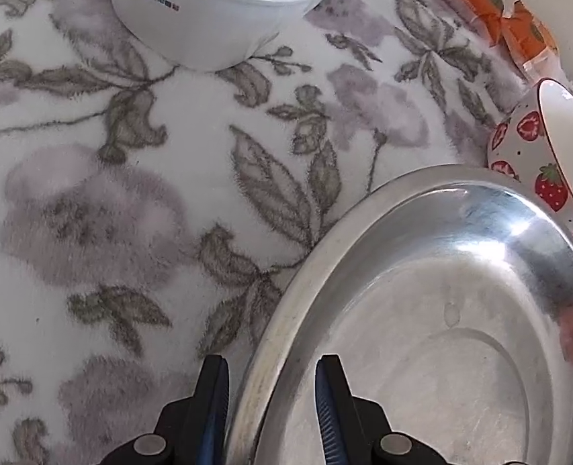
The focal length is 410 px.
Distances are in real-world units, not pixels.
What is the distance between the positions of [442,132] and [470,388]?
0.154 m

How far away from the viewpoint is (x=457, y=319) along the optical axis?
0.169 metres

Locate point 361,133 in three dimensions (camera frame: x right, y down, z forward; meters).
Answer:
(0.040, -0.052, 0.211)

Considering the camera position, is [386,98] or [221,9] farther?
[386,98]

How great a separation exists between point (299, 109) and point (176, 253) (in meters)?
0.096

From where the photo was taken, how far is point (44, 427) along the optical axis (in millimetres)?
114

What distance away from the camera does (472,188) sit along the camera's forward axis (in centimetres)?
15.0

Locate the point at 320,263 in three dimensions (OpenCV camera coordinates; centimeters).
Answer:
(0.9, 0.8, 11.0)

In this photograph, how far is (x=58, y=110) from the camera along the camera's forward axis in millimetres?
148

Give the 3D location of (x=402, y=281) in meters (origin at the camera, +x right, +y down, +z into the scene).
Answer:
(0.047, 0.019, 0.161)

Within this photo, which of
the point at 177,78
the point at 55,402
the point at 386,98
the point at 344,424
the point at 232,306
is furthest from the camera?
the point at 386,98

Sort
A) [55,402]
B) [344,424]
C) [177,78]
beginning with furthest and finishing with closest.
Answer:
[177,78], [55,402], [344,424]

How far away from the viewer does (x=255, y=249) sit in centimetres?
16.7

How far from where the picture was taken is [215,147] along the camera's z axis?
0.569 feet

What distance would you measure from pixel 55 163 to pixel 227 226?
0.245 feet

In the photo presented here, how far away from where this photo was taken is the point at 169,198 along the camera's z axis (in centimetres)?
15.8

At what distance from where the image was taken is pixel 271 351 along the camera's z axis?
97 millimetres

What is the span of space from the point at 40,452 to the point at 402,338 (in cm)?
14.4

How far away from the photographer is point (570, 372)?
0.184 m

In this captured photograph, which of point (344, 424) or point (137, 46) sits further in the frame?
point (137, 46)

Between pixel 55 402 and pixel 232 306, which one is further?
pixel 232 306

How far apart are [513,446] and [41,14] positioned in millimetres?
320

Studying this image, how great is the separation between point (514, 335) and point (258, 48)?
0.190m
